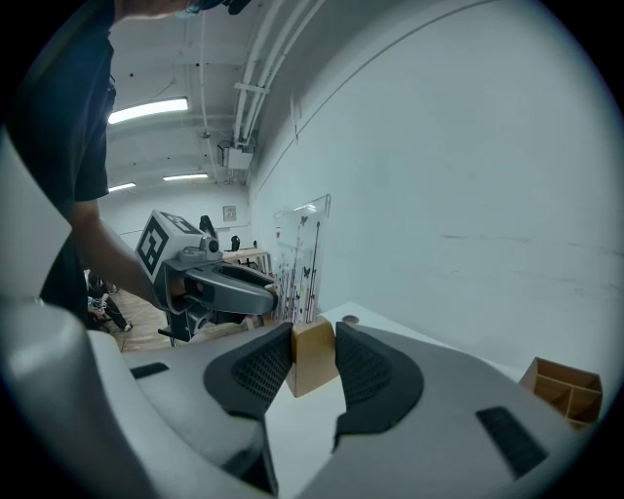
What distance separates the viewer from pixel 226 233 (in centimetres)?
435.2

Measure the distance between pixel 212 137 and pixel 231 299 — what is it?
372.6 cm

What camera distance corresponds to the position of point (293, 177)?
1506 millimetres

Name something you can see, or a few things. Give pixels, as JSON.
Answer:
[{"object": "pane", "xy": [298, 256]}]

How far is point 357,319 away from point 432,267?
0.376 meters

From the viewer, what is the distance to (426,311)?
53.3 centimetres

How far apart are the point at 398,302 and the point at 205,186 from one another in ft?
18.338

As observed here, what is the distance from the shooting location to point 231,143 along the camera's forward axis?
237.8 centimetres

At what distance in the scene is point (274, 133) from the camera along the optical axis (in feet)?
6.229

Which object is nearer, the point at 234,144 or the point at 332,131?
the point at 332,131

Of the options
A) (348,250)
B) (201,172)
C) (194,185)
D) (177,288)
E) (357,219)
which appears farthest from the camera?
(194,185)

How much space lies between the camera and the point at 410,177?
532mm

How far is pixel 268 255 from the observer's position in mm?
2887

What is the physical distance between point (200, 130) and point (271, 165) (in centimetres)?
180.8

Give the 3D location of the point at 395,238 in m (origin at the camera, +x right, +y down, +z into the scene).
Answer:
(0.392, -0.053, 0.649)

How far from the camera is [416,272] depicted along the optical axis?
571 millimetres

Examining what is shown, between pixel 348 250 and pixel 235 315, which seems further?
pixel 348 250

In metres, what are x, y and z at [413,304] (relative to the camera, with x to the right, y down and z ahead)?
(0.470, 0.258, 0.587)
